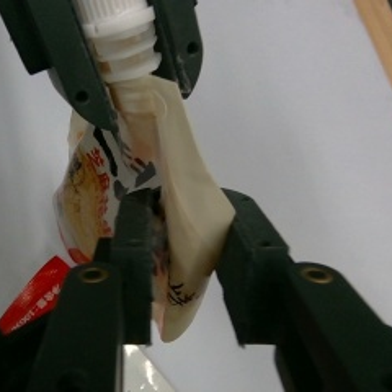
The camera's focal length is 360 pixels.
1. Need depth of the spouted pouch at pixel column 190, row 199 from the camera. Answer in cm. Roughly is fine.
8 cm.
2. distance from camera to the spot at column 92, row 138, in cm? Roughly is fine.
11 cm.
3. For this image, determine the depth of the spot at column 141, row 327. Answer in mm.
71 mm.
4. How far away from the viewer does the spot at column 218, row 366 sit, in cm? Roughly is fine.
26 cm.
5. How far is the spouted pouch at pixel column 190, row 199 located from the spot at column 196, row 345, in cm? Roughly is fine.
20 cm.
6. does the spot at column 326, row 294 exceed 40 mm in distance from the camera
Yes.
